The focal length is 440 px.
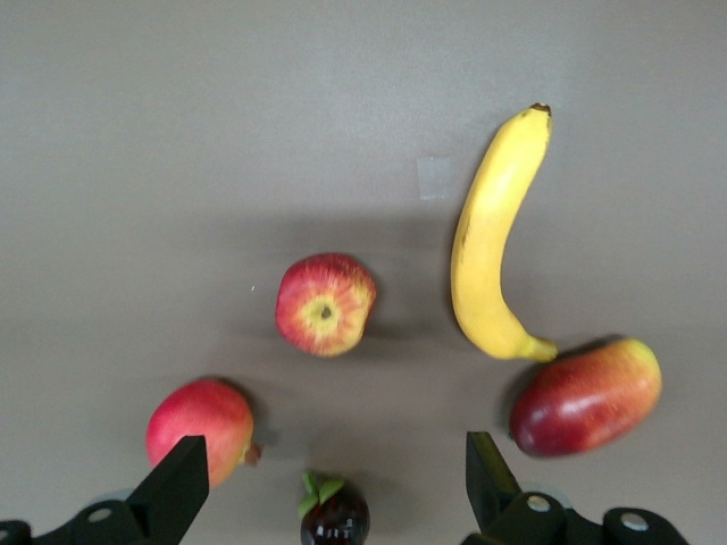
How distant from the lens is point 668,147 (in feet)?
1.04

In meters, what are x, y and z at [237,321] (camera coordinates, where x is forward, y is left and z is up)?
(0.359, 0.105, -0.036)

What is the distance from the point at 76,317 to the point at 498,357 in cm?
34.3

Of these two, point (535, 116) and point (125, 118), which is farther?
point (125, 118)

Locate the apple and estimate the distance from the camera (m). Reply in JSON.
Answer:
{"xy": [325, 304], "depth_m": 0.289}

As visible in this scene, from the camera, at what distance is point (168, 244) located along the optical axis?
13.58 inches

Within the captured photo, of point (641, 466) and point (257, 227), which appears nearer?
point (257, 227)

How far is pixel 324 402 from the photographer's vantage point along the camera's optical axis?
37.5 cm

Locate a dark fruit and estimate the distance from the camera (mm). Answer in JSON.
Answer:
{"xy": [334, 517], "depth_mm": 350}

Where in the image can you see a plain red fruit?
[198,427]

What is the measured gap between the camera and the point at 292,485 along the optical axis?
0.40 m

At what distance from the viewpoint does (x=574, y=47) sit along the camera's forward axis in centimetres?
30.1

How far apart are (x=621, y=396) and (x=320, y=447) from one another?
0.24 m

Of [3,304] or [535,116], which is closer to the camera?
[535,116]

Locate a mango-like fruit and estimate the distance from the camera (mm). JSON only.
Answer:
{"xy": [585, 395], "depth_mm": 311}

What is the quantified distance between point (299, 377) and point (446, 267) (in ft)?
0.50

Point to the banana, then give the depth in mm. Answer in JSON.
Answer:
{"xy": [495, 244], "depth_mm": 303}

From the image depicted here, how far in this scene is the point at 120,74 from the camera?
12.41 inches

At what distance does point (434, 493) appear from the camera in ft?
1.29

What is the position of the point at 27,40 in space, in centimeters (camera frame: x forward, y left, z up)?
(31.2, 24.1, 16.9)

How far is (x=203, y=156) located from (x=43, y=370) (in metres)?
0.24

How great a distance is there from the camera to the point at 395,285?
1.140 feet
